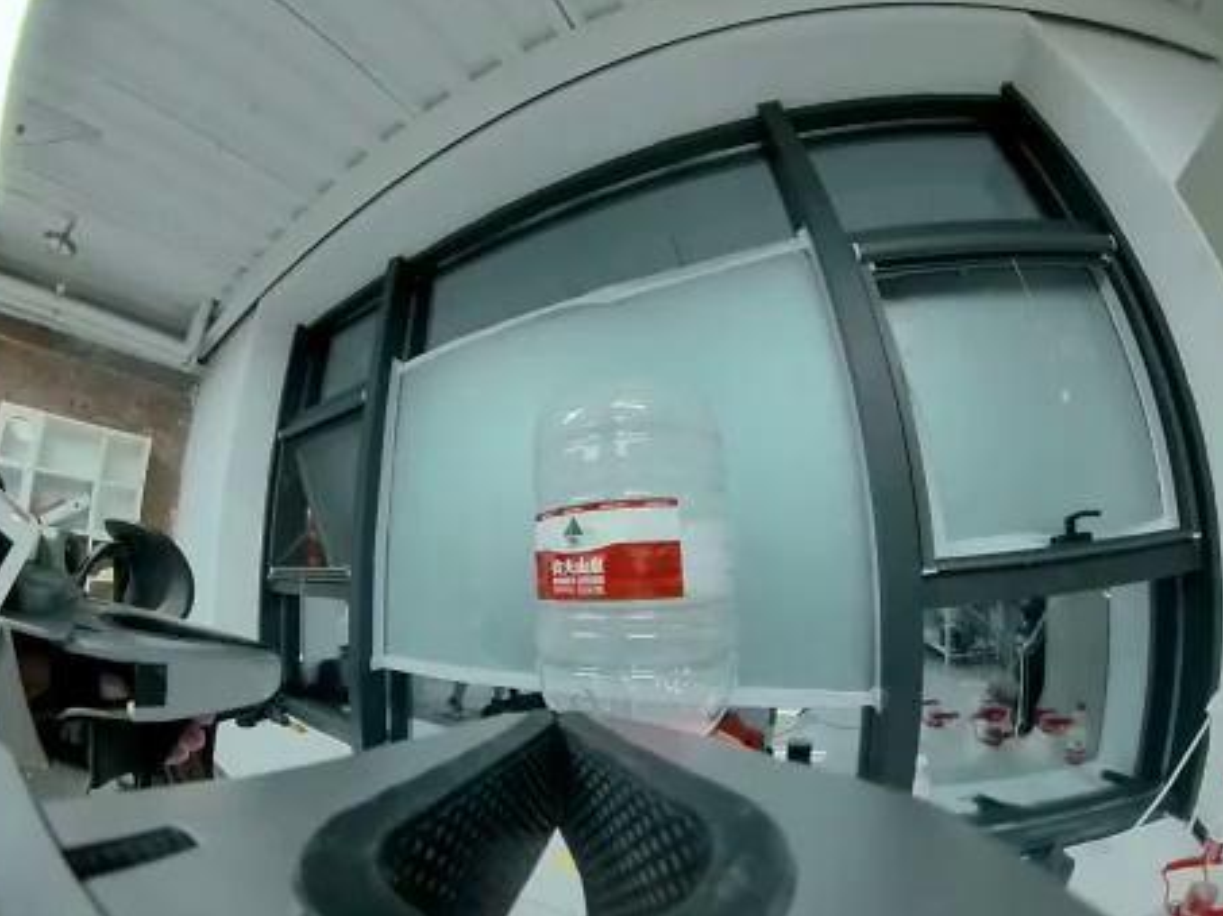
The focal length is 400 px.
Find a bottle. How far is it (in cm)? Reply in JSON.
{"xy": [635, 584], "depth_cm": 37.8}
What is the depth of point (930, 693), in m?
0.66
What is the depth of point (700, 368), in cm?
101.9
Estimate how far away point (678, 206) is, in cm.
118.0
